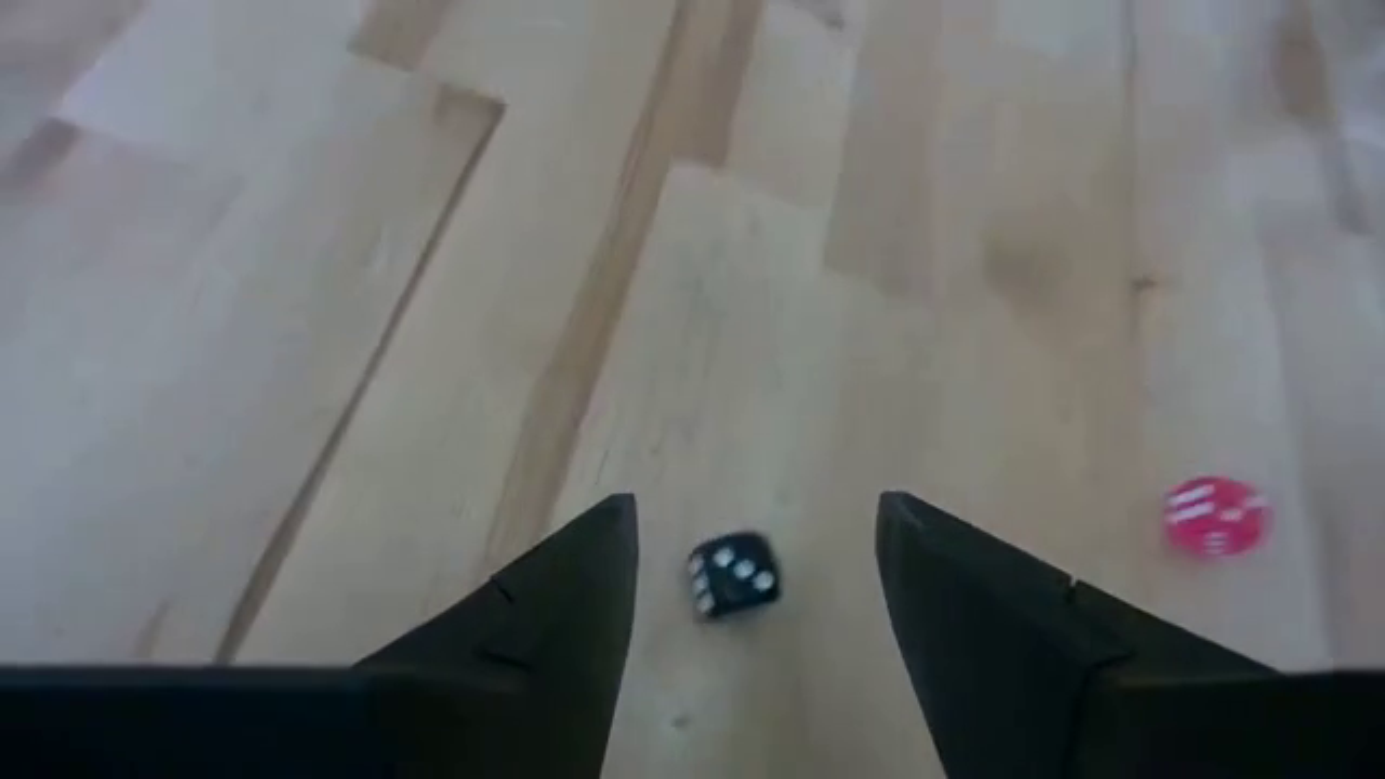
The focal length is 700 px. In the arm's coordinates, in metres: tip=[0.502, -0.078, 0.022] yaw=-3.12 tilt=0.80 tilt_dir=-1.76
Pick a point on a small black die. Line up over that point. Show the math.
Small black die: pixel (734, 576)
Where the gripper would land: (724, 552)
Offset right in the picture ≈ 0.002 m
Offset up in the picture ≈ -0.005 m
Picture right, in the arm's axes = (cos(yaw), sin(yaw)) = (cos(-3.12), sin(-3.12)) = (-1.000, -0.022)
Picture up, in the arm's axes = (-sin(yaw), cos(yaw)) = (0.022, -1.000)
Move = offset right × picture right + offset up × picture up = 0.002 × (-1.000, -0.022) + (-0.005) × (0.022, -1.000) = (-0.002, 0.005) m
Target = tip + move = (0.502, -0.078) + (-0.002, 0.005) = (0.500, -0.073) m
Distance to move = √((-0.002)² + 0.005²) = 0.005 m
Lined up before moving (within 0.02 m)? 0.005 < 0.02, so yes
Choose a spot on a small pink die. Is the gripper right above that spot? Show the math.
Small pink die: pixel (1208, 516)
Where the gripper would land: (724, 552)
Offset right in the picture ≈ 0.115 m
Offset up in the picture ≈ 0.013 m
Picture right, in the arm's axes = (cos(yaw), sin(yaw)) = (cos(-3.12), sin(-3.12)) = (-1.000, -0.022)
Picture up, in the arm's axes = (-sin(yaw), cos(yaw)) = (0.022, -1.000)
Move = offset right × picture right + offset up × picture up = 0.115 × (-1.000, -0.022) + 0.013 × (0.022, -1.000) = (-0.115, -0.016) m
Target = tip + move = (0.502, -0.078) + (-0.115, -0.016) = (0.387, -0.094) m
Distance to move = √((-0.115)² + (-0.016)²) = 0.116 m
Lined up (within 0.02 m)? 0.116 ≥ 0.02, so no
